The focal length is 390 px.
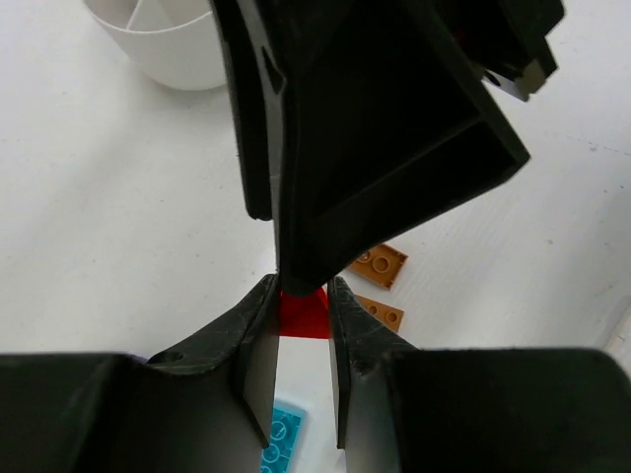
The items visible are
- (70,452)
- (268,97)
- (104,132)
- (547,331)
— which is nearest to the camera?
(70,452)

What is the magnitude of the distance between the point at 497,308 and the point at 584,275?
0.072 m

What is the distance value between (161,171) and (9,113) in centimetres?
18.6

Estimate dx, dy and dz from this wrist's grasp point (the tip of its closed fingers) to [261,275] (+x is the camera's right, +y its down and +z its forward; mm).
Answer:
(-42, 12, 176)

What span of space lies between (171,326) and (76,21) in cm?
34.5

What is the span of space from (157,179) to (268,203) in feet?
0.800

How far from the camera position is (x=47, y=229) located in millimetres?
358

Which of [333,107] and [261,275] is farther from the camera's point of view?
[261,275]

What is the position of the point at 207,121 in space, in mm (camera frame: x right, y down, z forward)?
(-105, -114, 363)

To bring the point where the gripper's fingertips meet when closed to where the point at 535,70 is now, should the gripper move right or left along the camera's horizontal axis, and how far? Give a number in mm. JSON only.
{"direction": "right", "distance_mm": 57}

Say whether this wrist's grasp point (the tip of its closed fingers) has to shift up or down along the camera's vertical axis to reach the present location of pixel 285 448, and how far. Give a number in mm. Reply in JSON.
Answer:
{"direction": "down", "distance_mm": 133}

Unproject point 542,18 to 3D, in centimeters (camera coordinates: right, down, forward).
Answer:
(4.9, -4.9, 8.3)

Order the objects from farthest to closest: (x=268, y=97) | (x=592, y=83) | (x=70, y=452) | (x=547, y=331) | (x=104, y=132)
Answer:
(x=104, y=132), (x=592, y=83), (x=547, y=331), (x=268, y=97), (x=70, y=452)

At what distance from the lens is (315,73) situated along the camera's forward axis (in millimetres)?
77

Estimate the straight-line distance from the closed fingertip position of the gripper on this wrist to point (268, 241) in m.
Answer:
0.186

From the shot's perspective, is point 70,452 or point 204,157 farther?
point 204,157

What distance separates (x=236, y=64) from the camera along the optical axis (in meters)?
0.116

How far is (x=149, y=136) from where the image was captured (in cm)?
36.7

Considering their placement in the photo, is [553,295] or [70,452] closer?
[70,452]

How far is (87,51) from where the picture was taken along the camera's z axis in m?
0.397

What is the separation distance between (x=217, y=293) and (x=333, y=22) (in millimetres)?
288

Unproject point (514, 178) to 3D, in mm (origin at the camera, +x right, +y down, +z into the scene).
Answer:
(163, -53, 320)

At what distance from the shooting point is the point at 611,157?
31.5 centimetres

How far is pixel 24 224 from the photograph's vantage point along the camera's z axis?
14.23 inches

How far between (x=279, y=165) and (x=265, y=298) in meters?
0.046

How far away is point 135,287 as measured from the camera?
336 millimetres

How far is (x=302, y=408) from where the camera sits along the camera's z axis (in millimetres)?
300
